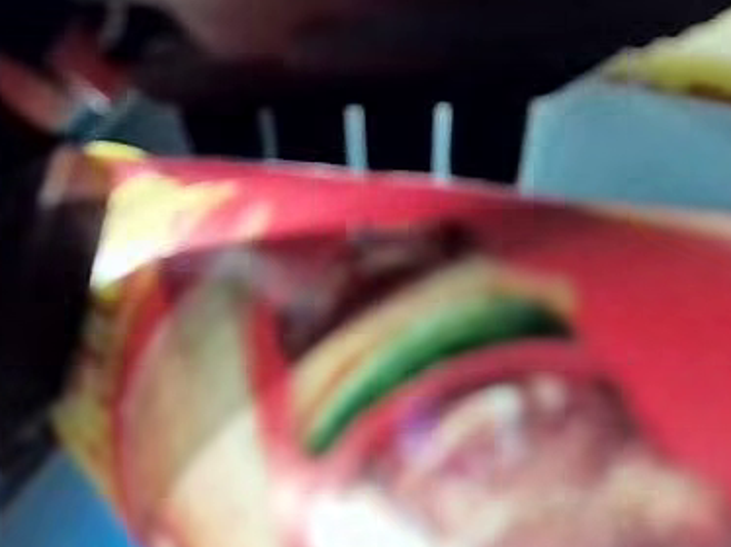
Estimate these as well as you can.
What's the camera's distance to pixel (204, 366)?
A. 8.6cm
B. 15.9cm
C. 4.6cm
A. 8.6cm

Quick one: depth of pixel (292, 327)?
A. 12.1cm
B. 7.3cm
B. 7.3cm

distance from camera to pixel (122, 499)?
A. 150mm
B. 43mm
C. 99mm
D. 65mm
C. 99mm

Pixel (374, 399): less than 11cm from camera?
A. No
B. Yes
B. Yes

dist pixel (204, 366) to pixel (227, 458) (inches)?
0.5in.

